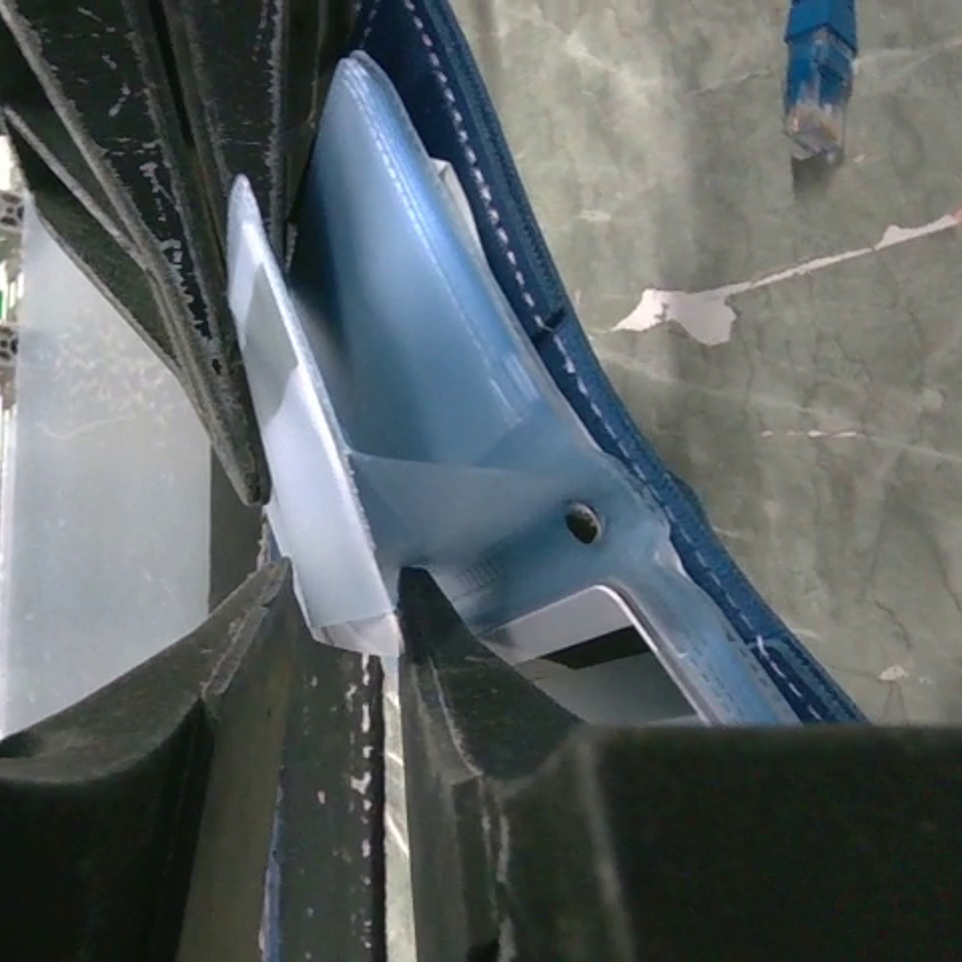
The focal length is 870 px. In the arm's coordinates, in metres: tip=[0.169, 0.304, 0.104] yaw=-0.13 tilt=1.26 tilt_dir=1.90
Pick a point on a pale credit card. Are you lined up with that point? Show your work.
Pale credit card: pixel (301, 471)
Going straight down, the gripper lands at: (676, 594)
Error right in the picture ≈ 0.018 m, ignoring height (the point only appears left of the landing spot because of the viewpoint)
Error up in the picture ≈ 0.015 m
Picture right, in the arm's axes = (cos(yaw), sin(yaw)) = (cos(-0.13), sin(-0.13)) = (0.992, -0.130)
Picture up, in the arm's axes = (-sin(yaw), cos(yaw)) = (0.130, 0.992)
Move = error right * picture right + error up * picture up = 0.018 * (0.992, -0.130) + 0.015 * (0.130, 0.992) = (0.020, 0.013) m
Target = tip + move = (0.169, 0.304) + (0.020, 0.013) = (0.189, 0.317) m
Length of the move = sqrt(0.020^2 + 0.013^2) = 0.024 m
Lined up (within 0.02 m)? 0.024 >= 0.02, so no
